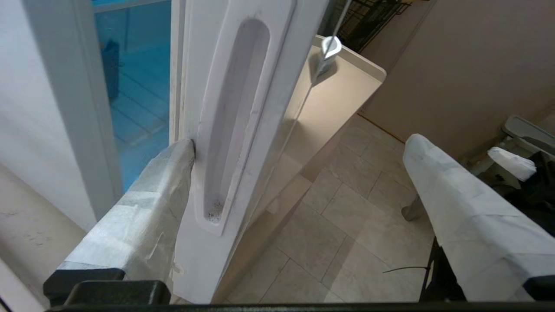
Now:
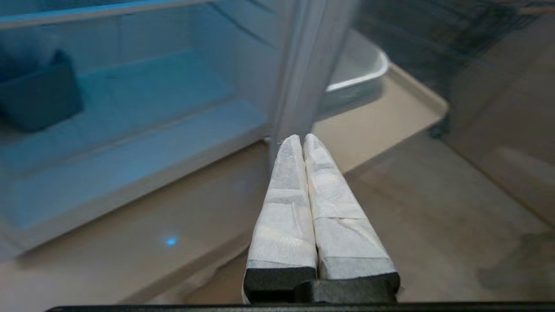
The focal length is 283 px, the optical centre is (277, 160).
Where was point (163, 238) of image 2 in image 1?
hidden
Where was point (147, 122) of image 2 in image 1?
[164, 109]
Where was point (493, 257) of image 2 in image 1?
[409, 196]
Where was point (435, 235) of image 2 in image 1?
[367, 190]
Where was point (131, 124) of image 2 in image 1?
[149, 113]
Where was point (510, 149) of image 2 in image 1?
[406, 108]
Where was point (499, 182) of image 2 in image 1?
[402, 137]
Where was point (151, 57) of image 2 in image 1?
[136, 49]
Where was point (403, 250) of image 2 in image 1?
[347, 208]
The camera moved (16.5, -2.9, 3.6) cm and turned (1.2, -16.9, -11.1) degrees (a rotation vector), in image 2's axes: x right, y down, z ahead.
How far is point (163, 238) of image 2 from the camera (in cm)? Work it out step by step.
Match in image 1: hidden, so can't triangulate
Estimated depth ≈ 36.2 cm
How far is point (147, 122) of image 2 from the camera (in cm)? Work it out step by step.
Match in image 1: (164, 109)
Lens distortion: small
Without the rotation = (164, 109) rotated by (-1.2, 16.9, 11.1) degrees = (263, 106)
Shift in x = 263 − 147 = 116 px
Pixels from centre = 263 − 277 = -14 px
Depth = (focal length × move right − pixels from centre × move ahead) ÷ shift = (283 × 16.5 − (-14) × 3.6) ÷ 116 = (4669.5 − (-50.4)) ÷ 116 = 4719.9 ÷ 116 = 40.7 cm
